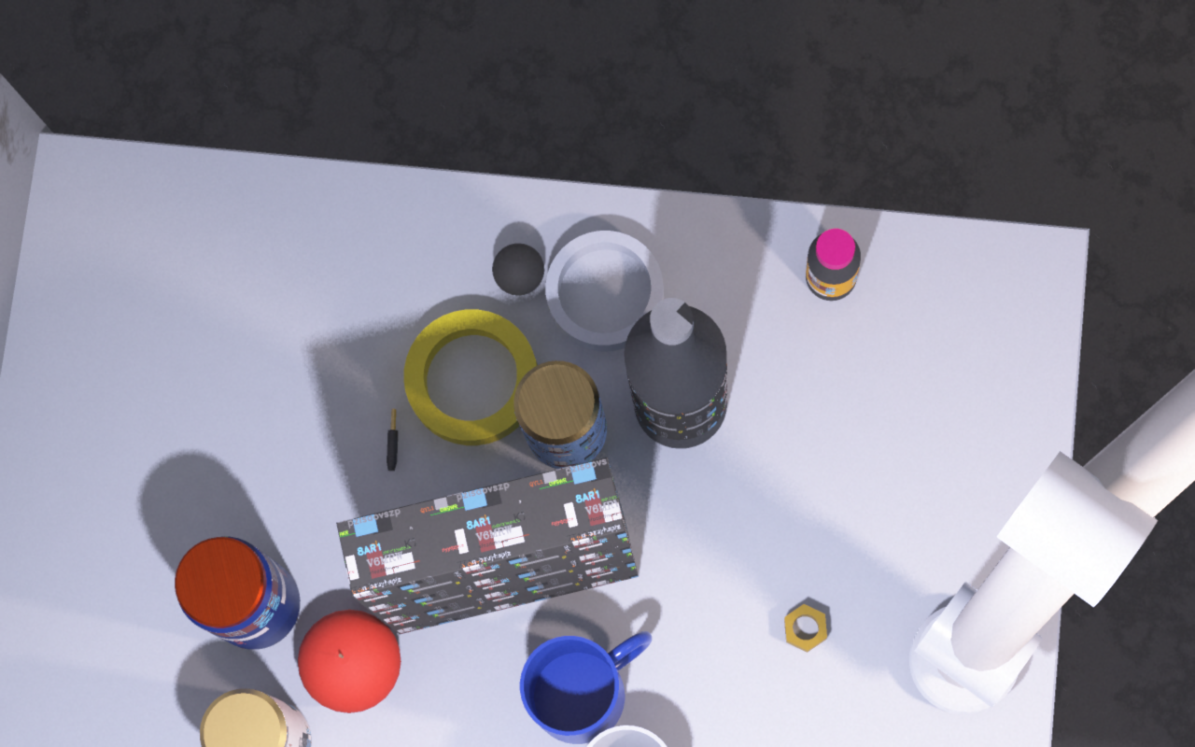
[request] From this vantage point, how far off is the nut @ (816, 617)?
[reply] Looks like 6.5 ft.
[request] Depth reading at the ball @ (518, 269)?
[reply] About 6.7 ft.
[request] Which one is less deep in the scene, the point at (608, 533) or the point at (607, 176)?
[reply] The point at (608, 533) is closer.
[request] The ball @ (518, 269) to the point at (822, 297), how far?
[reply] ~0.8 ft
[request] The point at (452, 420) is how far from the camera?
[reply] Roughly 6.6 ft.
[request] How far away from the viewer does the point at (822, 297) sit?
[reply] 6.7 ft.
